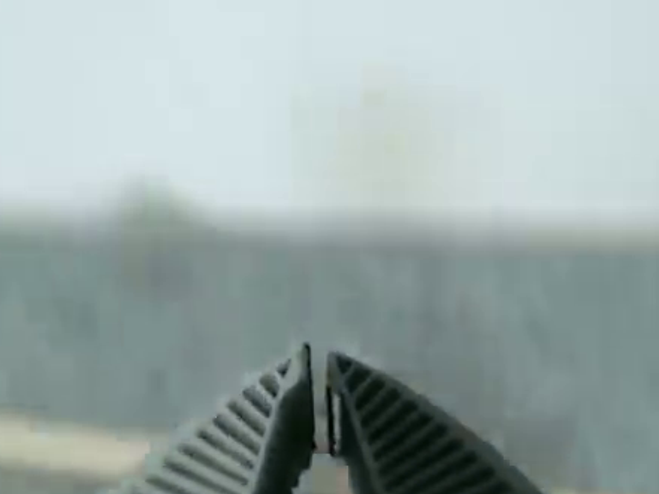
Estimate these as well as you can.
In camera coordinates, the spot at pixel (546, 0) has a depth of 0.25 meters.
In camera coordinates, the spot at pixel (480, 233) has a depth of 0.25 meters.
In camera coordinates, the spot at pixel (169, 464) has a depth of 0.09 meters.
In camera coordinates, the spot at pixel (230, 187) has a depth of 0.29 meters.
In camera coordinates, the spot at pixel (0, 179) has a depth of 0.27 meters.
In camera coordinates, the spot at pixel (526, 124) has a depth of 0.27 meters.
